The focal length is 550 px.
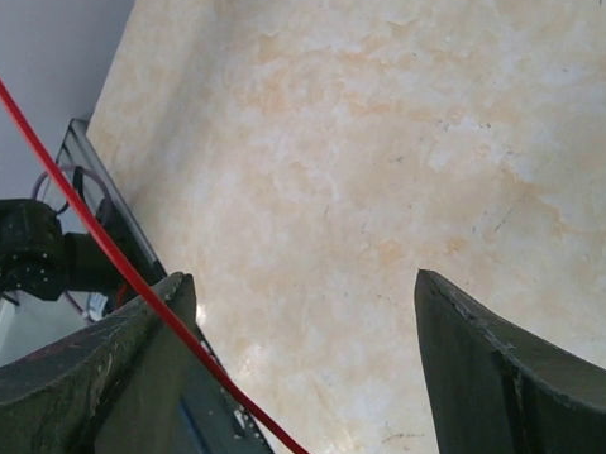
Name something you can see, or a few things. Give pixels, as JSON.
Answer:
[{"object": "cable", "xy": [17, 115]}]

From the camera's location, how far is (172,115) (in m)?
0.592

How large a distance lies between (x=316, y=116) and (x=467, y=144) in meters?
0.138

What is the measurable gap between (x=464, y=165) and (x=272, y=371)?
8.46 inches

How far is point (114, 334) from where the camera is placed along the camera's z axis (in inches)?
3.88

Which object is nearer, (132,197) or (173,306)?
(173,306)

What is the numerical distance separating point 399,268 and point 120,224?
1.322 feet

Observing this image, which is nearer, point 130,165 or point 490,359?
point 490,359

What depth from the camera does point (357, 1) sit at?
40.3 centimetres

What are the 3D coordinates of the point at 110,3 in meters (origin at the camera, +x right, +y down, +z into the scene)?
(-0.265, -0.309, 0.749)

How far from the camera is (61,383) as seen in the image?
7.7 cm

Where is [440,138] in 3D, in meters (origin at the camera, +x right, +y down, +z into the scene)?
(0.085, -0.055, 0.334)

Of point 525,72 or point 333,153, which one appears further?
point 333,153

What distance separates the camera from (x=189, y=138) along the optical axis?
56.1 centimetres

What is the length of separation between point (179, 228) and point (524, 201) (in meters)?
0.358

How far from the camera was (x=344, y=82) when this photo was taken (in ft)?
1.319

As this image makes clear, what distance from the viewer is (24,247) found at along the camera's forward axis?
508 millimetres

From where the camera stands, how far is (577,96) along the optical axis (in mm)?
275
